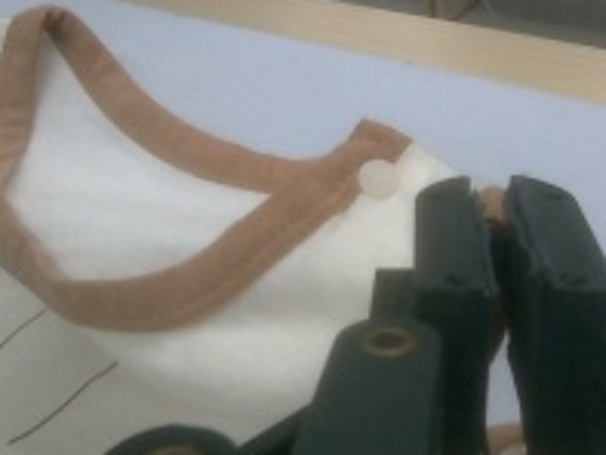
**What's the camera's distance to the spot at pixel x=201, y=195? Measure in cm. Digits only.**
17.5

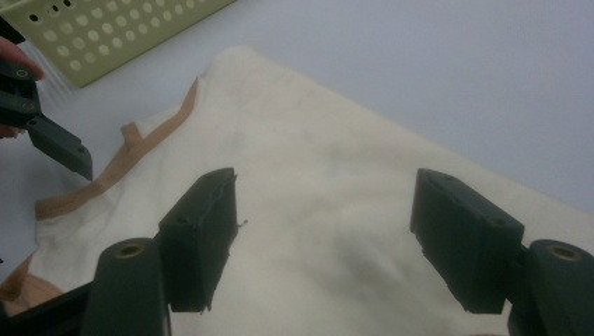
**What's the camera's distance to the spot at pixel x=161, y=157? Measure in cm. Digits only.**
22.2

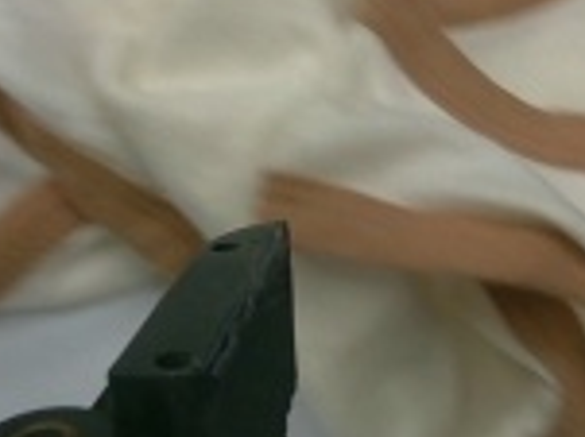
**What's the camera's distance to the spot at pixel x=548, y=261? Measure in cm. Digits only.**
11.0

